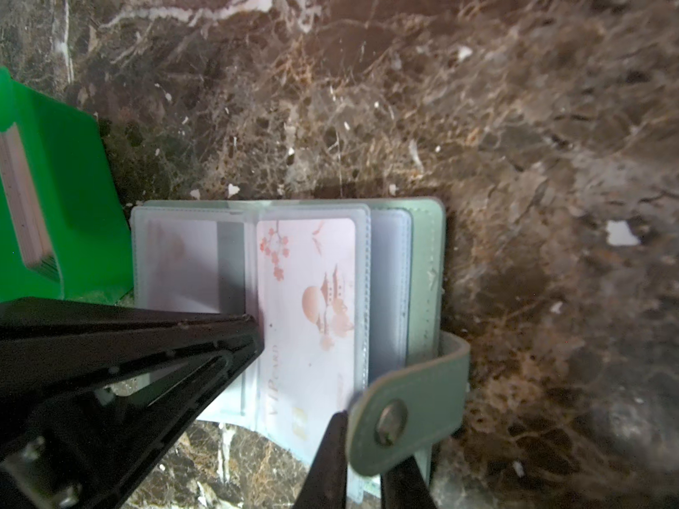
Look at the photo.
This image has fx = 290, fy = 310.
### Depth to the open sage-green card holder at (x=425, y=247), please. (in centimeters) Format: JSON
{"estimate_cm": 9.0}

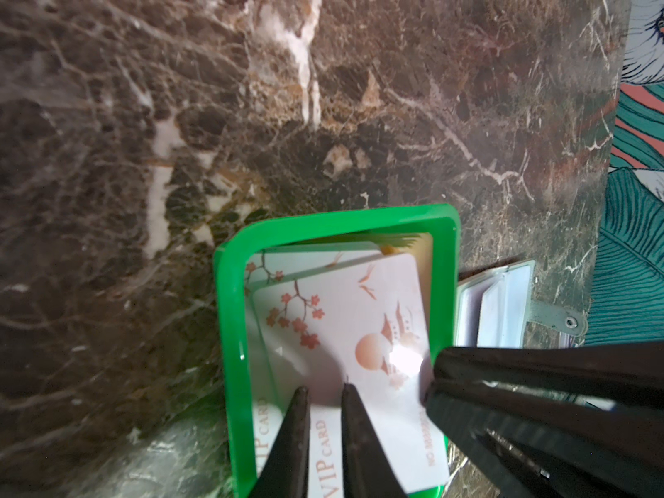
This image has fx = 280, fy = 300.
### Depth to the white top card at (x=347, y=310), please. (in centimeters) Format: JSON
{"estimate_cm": 9.5}

